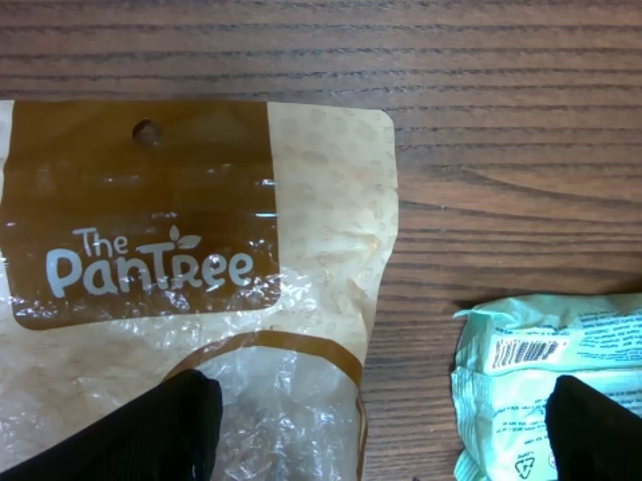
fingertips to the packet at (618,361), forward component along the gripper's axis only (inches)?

2.3 inches

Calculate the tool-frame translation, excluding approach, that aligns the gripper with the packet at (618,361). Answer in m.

right 0.094 metres, then down 0.043 metres

